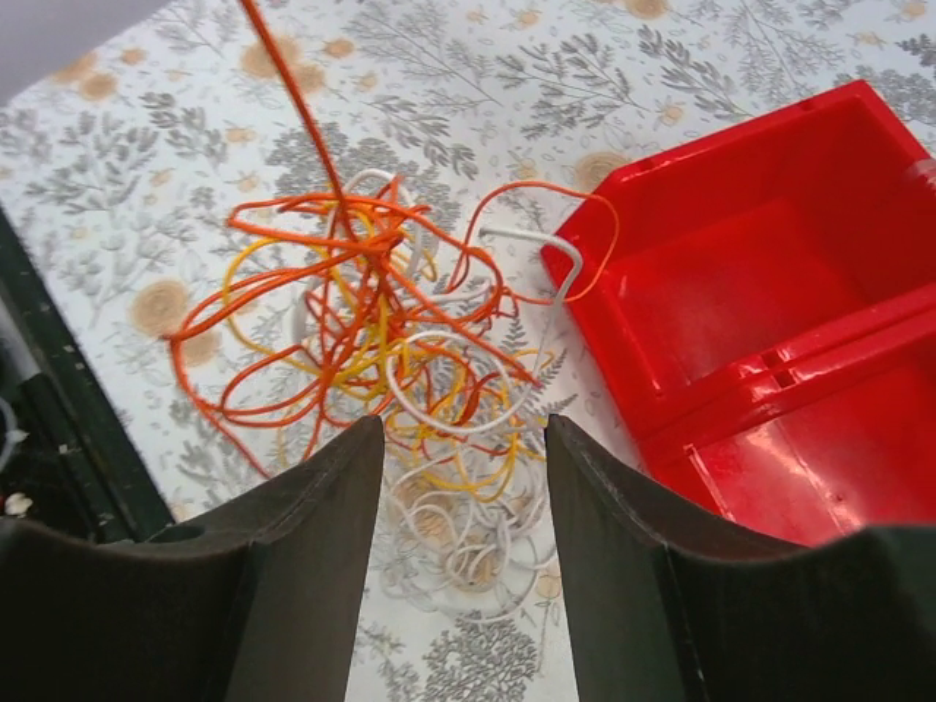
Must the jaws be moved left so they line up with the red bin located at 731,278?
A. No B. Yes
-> A
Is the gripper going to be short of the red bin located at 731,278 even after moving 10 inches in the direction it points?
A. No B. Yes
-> A
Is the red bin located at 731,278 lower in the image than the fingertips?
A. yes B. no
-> B
